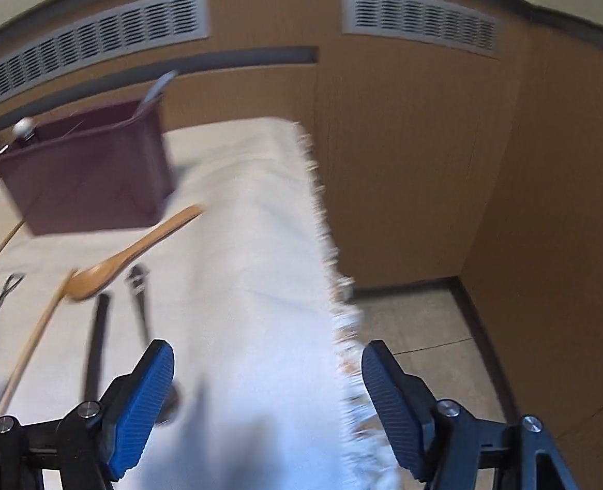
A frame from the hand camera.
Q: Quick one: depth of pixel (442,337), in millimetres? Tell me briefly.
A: Pixel (442,337) is at a depth of 765 mm.
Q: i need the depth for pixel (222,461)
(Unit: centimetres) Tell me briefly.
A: The z-distance from the camera to pixel (222,461) is 12.7 cm.
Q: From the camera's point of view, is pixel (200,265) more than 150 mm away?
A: Yes
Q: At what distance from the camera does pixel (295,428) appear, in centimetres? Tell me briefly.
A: The z-distance from the camera to pixel (295,428) is 14.2 cm.
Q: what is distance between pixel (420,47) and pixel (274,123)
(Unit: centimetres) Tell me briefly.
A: The real-world distance between pixel (420,47) and pixel (274,123) is approximately 26.7 cm.
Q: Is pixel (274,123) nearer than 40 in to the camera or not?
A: Yes
